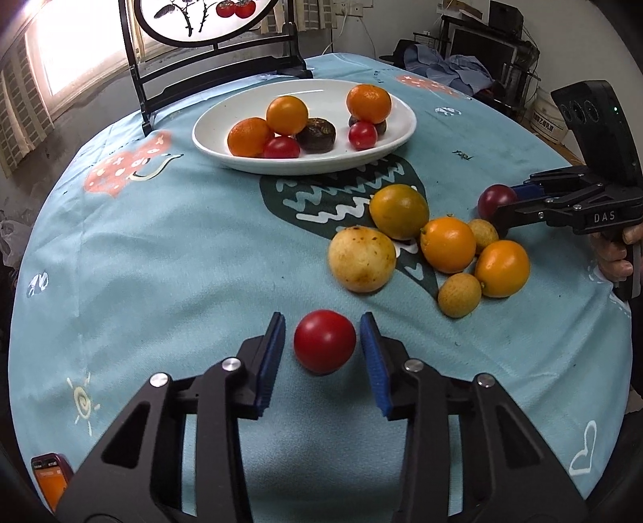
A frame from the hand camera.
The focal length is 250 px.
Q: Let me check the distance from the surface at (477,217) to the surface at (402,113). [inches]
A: 6.3 inches.
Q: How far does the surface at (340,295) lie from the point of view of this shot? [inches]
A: 5.7 inches.
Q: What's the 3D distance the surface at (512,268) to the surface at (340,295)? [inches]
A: 4.3 inches.
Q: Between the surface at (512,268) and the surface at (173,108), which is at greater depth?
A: The surface at (173,108).
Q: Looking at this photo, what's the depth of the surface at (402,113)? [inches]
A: 10.0 inches.
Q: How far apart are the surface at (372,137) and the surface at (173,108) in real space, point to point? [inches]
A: 17.7 inches.
